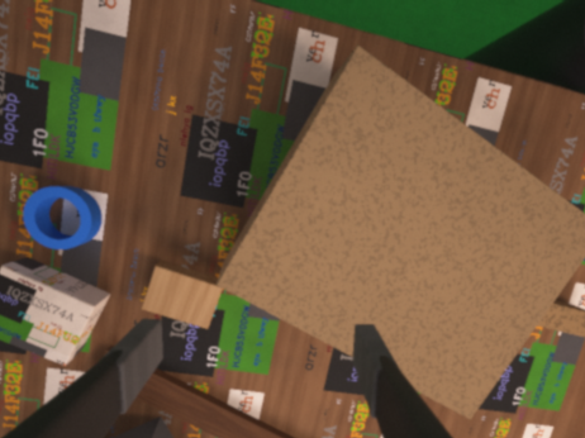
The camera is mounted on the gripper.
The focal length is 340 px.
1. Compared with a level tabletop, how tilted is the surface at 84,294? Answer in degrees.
89 deg.
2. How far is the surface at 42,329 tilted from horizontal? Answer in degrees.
0 deg.
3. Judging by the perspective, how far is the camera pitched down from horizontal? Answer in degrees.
81 deg.
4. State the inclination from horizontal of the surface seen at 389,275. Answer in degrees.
0 deg.
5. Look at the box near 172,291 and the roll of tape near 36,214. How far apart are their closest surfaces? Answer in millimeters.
54 millimeters.
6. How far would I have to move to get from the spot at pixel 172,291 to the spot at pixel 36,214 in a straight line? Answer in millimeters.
114 millimeters.
